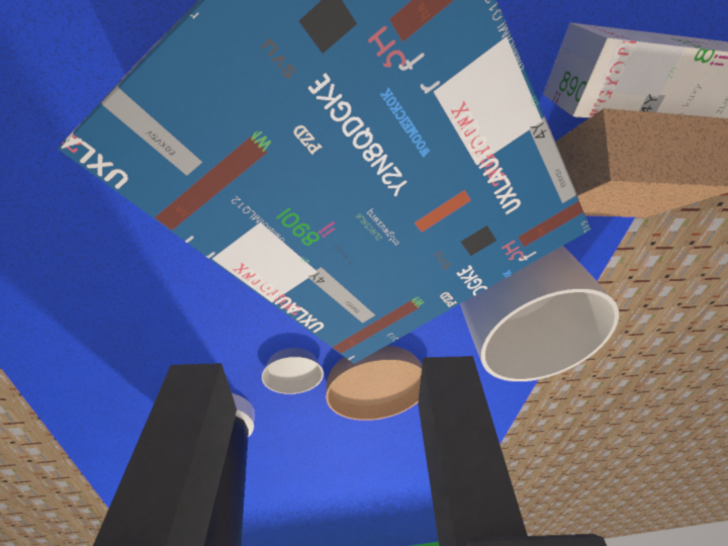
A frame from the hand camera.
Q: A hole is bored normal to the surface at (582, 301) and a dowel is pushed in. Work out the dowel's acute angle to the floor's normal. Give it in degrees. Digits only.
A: 87
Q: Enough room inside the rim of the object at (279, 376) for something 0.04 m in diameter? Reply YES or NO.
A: YES
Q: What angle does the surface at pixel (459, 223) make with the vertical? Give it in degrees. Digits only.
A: 90
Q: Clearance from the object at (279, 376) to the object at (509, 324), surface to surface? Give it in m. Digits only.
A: 0.15
